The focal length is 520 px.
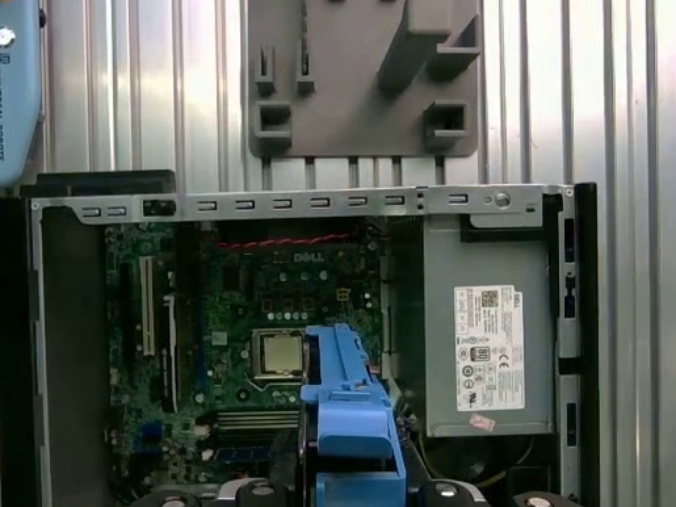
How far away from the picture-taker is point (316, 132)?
46.8cm

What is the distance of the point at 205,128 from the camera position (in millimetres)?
464

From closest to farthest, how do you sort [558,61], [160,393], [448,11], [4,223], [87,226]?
[4,223]
[448,11]
[87,226]
[160,393]
[558,61]

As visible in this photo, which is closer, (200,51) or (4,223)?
(4,223)

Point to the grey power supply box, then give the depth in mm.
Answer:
[490, 336], 327 mm

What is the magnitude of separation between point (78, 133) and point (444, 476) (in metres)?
0.45

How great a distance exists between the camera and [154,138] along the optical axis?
18.17 inches

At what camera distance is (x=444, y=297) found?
0.33 meters

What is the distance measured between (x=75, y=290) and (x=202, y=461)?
0.19m

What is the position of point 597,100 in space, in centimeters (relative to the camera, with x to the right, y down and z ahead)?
(23.9, -14.1, 48.8)

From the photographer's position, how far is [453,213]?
0.31 metres

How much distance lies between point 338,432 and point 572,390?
0.24 metres

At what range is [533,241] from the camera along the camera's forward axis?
1.060ft

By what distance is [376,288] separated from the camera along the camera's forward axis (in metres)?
0.46

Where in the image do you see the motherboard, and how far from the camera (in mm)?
[261, 323], 458 mm

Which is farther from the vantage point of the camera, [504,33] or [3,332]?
[504,33]

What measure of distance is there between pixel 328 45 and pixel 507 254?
0.845 feet

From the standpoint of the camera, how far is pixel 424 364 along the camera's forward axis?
0.33m

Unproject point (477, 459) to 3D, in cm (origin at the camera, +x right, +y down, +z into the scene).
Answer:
(12.6, 18.7, 47.8)
